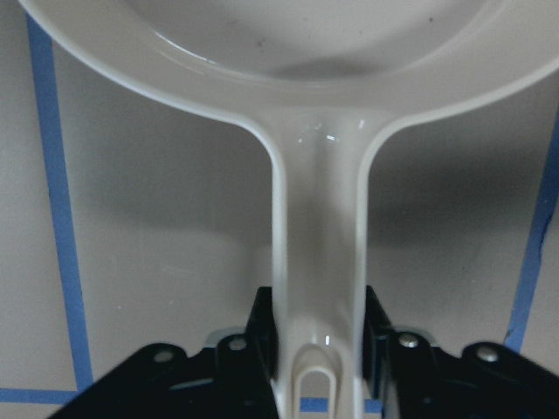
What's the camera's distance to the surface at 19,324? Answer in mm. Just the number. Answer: 219
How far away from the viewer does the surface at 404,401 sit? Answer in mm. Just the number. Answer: 78
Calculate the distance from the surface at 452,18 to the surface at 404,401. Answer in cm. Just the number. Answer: 15.5
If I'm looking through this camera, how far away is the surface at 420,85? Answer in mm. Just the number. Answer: 155
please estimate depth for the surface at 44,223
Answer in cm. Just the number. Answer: 20.4
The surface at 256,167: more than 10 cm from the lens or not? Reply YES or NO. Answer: YES
